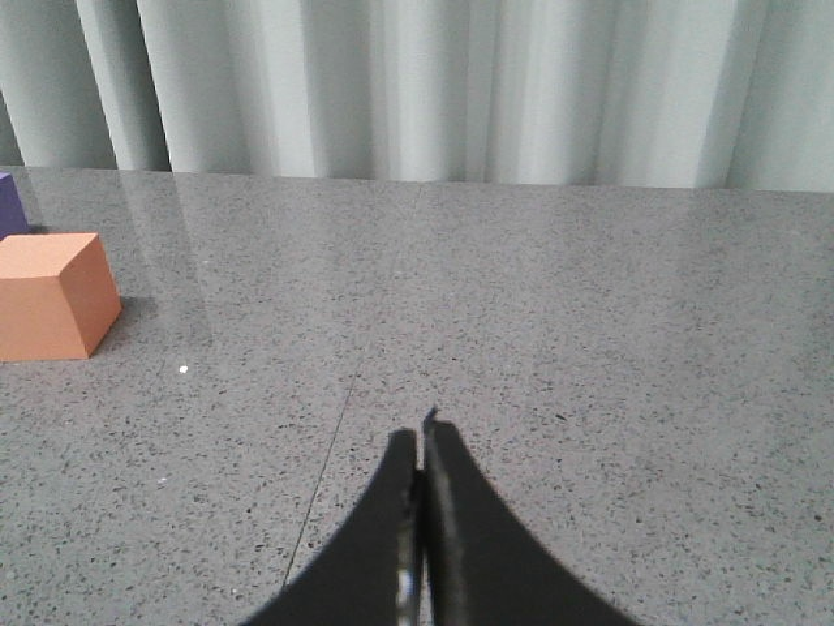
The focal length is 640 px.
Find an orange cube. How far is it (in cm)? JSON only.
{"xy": [59, 296], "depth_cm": 38.7}
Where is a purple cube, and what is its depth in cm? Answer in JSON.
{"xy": [13, 221], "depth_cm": 54.3}
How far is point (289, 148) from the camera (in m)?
0.671
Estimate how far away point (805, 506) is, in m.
0.299
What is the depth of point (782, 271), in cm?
49.6
